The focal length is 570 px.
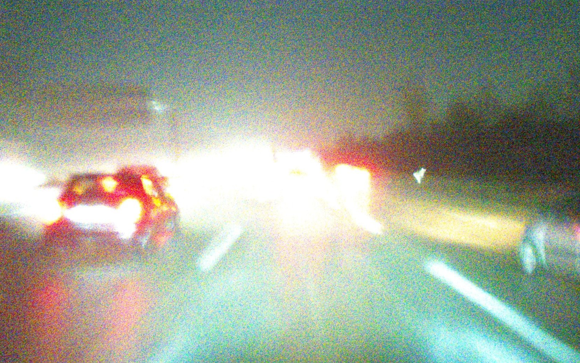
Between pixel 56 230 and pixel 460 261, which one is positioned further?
pixel 460 261

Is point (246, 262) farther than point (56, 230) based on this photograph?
Yes

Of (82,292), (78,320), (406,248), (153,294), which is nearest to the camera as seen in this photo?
(78,320)

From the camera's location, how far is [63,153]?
8021mm

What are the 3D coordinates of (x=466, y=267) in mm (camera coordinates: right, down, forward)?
(2812, 1311, 8962)

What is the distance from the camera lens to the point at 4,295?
723 centimetres

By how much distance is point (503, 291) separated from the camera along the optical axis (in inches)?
288

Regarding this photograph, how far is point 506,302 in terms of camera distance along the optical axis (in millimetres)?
6703

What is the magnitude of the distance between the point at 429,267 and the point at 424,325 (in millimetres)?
3649

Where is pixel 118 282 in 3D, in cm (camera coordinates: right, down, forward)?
(-232, 131, 785)

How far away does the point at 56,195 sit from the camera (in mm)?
8113

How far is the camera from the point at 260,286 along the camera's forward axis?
762cm

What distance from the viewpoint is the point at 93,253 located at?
798 cm

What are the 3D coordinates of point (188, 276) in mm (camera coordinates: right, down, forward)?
(-1471, 1305, 8311)

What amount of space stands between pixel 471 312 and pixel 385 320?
1.09m

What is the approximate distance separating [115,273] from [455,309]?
4.67 metres

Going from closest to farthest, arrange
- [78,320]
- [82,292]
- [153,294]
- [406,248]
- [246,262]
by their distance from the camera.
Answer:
[78,320], [153,294], [82,292], [246,262], [406,248]

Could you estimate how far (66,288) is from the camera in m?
8.05

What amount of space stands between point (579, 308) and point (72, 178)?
6.81 metres

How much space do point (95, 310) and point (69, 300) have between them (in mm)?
653

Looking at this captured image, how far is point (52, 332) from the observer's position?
555 cm

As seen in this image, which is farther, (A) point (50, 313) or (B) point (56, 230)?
(B) point (56, 230)

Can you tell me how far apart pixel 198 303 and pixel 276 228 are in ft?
27.6
